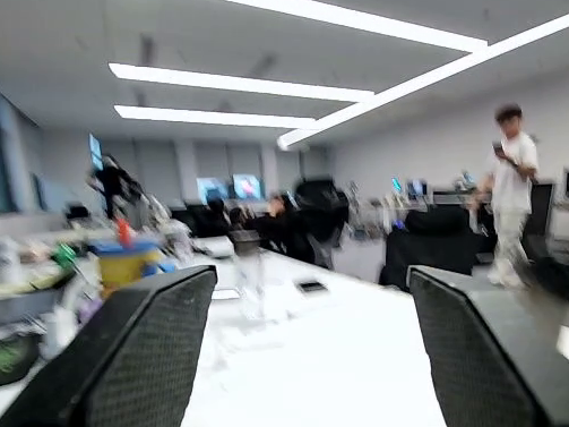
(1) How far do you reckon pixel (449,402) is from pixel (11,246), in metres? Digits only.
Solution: 1.588
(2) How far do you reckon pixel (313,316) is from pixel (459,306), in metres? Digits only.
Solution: 0.695
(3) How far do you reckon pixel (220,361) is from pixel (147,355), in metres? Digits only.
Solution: 0.537
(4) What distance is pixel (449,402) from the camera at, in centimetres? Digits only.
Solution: 6.8
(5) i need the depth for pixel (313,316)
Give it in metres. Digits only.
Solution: 0.727
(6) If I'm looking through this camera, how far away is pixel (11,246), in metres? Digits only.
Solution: 1.293
